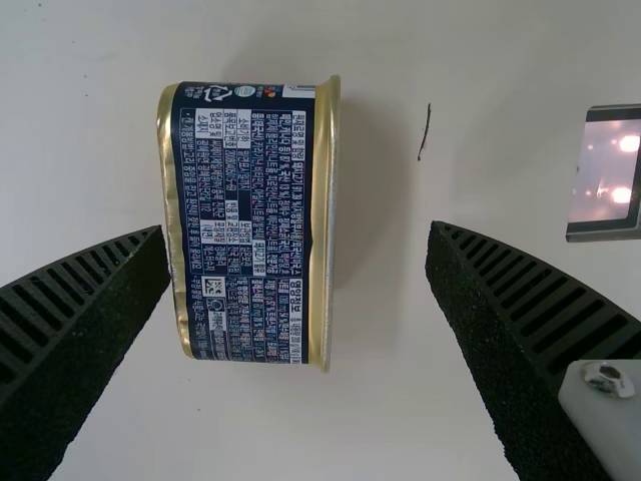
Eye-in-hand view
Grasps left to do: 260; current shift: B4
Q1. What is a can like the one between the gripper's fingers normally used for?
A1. It is normally used for storing and preserving food.

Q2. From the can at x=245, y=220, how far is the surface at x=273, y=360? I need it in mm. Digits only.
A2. 50

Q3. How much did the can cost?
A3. I can't tell from the photo what the can cost.

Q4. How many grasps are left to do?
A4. 260 grasps

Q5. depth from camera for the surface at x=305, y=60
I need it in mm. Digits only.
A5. 153

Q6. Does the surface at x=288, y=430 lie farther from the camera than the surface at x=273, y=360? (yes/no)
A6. yes

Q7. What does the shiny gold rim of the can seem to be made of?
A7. The gold rim seems to be made of metal.

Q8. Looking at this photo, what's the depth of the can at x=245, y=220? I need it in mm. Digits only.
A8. 114

